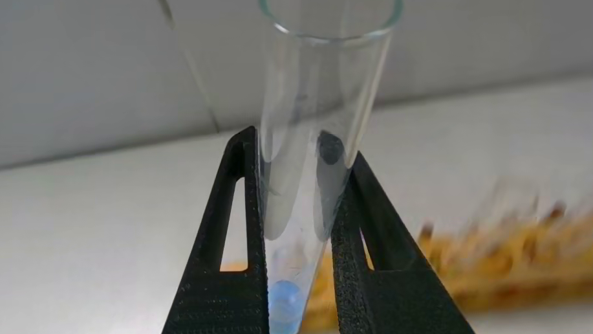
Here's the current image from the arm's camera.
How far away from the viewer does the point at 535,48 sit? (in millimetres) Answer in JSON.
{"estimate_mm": 419}
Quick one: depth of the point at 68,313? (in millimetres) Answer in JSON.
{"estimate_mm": 381}
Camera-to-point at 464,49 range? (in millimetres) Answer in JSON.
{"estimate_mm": 411}
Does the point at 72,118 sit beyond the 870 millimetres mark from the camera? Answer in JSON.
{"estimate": false}
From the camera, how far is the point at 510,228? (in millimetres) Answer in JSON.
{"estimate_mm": 293}
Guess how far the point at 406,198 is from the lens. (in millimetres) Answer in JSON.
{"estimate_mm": 407}
